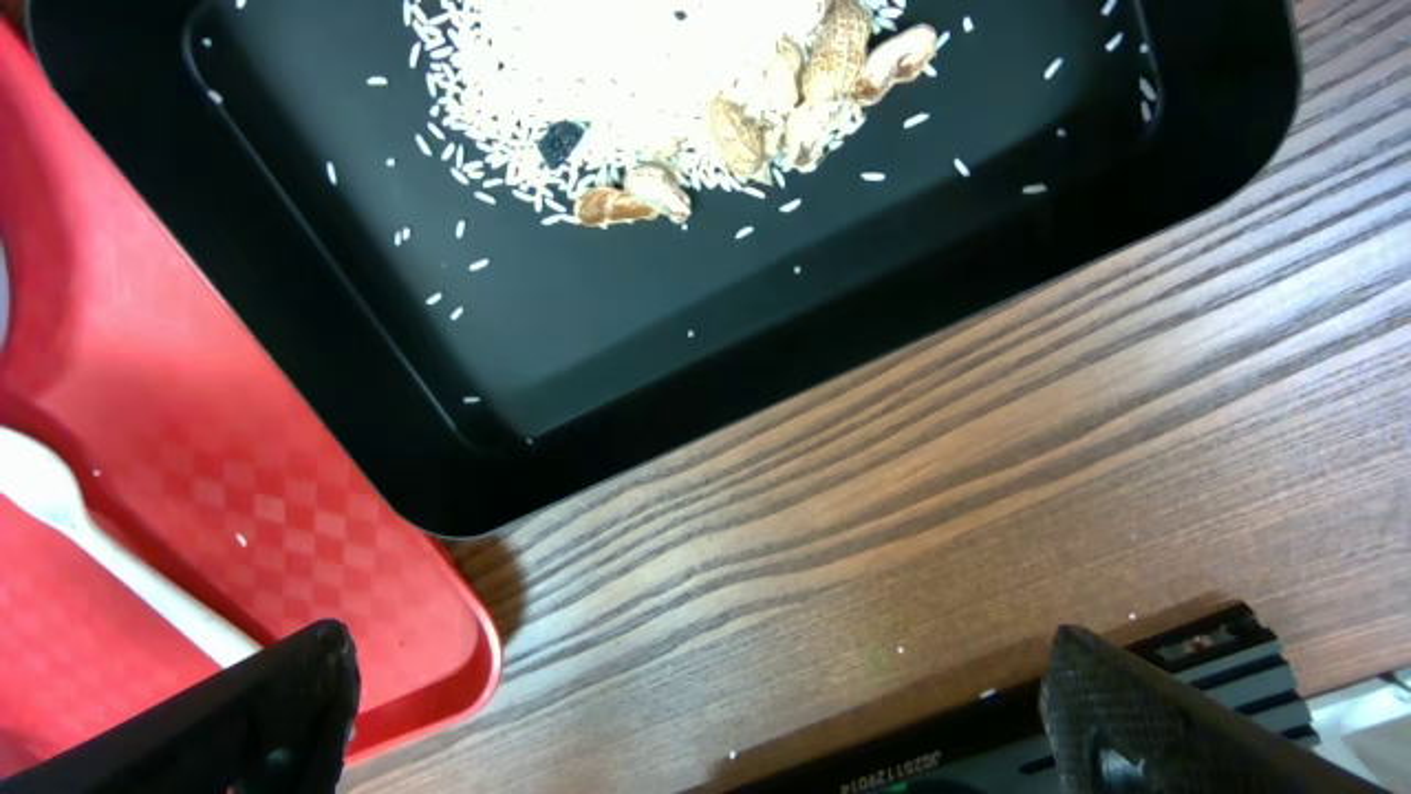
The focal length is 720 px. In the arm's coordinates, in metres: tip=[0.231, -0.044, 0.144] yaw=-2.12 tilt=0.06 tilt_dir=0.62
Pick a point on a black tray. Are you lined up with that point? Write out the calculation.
Black tray: pixel (644, 329)
Going straight down, the gripper lands at: (725, 318)
Offset right in the image ≈ -0.027 m
Offset up in the image ≈ -0.005 m
Image right, in the arm's axes = (cos(yaw), sin(yaw)) = (cos(-2.12), sin(-2.12)) = (-0.522, -0.853)
Image up, in the arm's axes = (-sin(yaw), cos(yaw)) = (0.853, -0.522)
Move = offset right × image right + offset up × image up = -0.027 × (-0.522, -0.853) + (-0.005) × (0.853, -0.522) = (0.010, 0.026) m
Target = tip + move = (0.231, -0.044) + (0.010, 0.026) = (0.241, -0.018) m
Distance to move = √(0.010² + 0.026²) = 0.028 m
Lined up (within 0.02 m)? 0.028 ≥ 0.02, so no
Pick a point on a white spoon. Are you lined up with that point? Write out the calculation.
White spoon: pixel (36, 477)
Going straight down, the gripper lands at: (725, 318)
Offset right in the image ≈ -0.264 m
Offset up in the image ≈ -0.067 m
Image right, in the arm's axes = (cos(yaw), sin(yaw)) = (cos(-2.12), sin(-2.12)) = (-0.522, -0.853)
Image up, in the arm's axes = (-sin(yaw), cos(yaw)) = (0.853, -0.522)
Move = offset right × image right + offset up × image up = -0.264 × (-0.522, -0.853) + (-0.067) × (0.853, -0.522) = (0.081, 0.260) m
Target = tip + move = (0.231, -0.044) + (0.081, 0.260) = (0.312, 0.216) m
Distance to move = √(0.081² + 0.260²) = 0.272 m
Lined up (within 0.02 m)? 0.272 ≥ 0.02, so no
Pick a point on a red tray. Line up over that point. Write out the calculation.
Red tray: pixel (144, 387)
Going straight down, the gripper lands at: (725, 318)
Offset right in the image ≈ -0.214 m
Offset up in the image ≈ -0.031 m
Image right, in the arm's axes = (cos(yaw), sin(yaw)) = (cos(-2.12), sin(-2.12)) = (-0.522, -0.853)
Image up, in the arm's axes = (-sin(yaw), cos(yaw)) = (0.853, -0.522)
Move = offset right × image right + offset up × image up = -0.214 × (-0.522, -0.853) + (-0.031) × (0.853, -0.522) = (0.085, 0.199) m
Target = tip + move = (0.231, -0.044) + (0.085, 0.199) = (0.316, 0.155) m
Distance to move = √(0.085² + 0.199²) = 0.216 m
Lined up before the move (within 0.02 m)? 0.216 ≥ 0.02, so no
